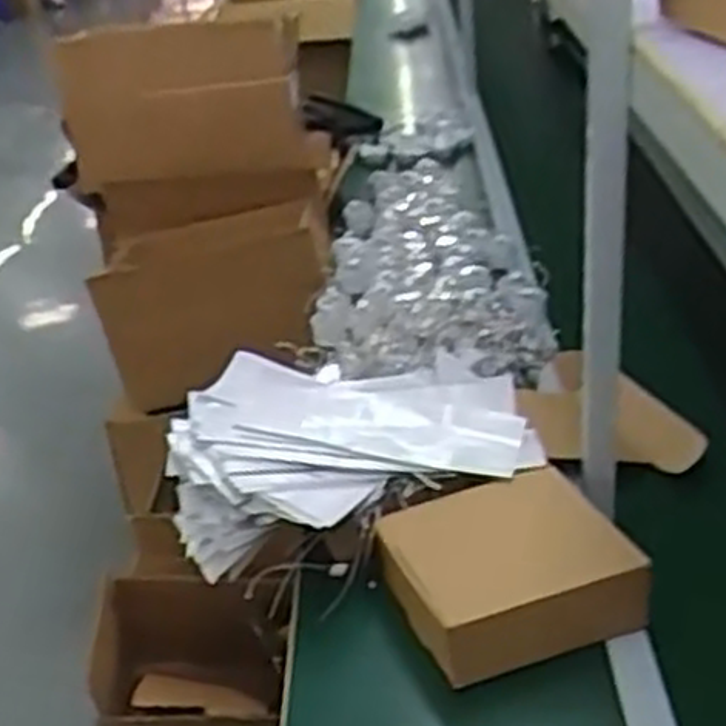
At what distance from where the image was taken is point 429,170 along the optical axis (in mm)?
2145

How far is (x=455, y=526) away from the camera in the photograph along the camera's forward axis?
105.6cm

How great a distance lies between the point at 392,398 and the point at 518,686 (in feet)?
1.231

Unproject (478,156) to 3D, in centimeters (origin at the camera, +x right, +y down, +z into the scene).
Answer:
(22.4, -39.4, 221.0)

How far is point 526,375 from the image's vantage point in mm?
1415

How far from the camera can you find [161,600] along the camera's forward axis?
5.372ft

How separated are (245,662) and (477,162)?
3.474ft

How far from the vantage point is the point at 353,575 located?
1.113 m

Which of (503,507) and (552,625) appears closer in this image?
(552,625)

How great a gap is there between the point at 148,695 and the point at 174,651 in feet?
0.369

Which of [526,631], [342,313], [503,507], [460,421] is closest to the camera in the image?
[526,631]

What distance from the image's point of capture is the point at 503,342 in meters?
1.396

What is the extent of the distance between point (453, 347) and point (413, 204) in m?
0.649

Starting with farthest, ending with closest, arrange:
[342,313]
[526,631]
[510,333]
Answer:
[342,313] → [510,333] → [526,631]

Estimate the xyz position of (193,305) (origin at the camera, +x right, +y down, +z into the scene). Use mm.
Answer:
(-282, -92, 1892)

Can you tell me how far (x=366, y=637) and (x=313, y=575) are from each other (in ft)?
0.338

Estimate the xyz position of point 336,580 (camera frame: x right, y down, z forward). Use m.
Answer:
(-0.027, 0.222, 1.124)

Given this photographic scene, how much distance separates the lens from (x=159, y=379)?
76.47 inches

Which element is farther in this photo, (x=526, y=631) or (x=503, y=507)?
(x=503, y=507)

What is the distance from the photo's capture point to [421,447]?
1.150 m

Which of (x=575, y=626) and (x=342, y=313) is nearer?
(x=575, y=626)

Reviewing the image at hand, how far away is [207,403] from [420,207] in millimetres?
806

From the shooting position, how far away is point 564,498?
1.058 metres
